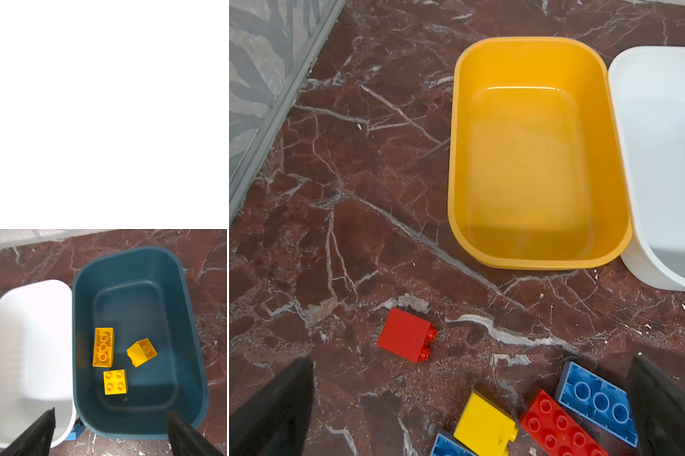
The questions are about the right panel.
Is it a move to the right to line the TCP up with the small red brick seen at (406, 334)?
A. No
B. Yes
A
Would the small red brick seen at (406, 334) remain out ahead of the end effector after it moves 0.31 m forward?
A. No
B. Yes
A
